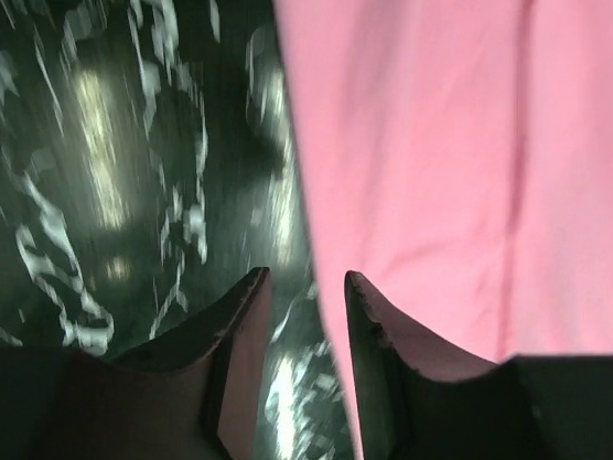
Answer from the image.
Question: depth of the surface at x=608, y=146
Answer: about 238 mm

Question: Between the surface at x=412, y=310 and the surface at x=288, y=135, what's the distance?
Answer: about 131 mm

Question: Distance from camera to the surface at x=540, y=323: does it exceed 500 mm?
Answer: no

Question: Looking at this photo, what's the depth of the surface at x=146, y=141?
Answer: about 200 mm

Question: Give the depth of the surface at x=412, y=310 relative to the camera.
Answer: about 261 mm

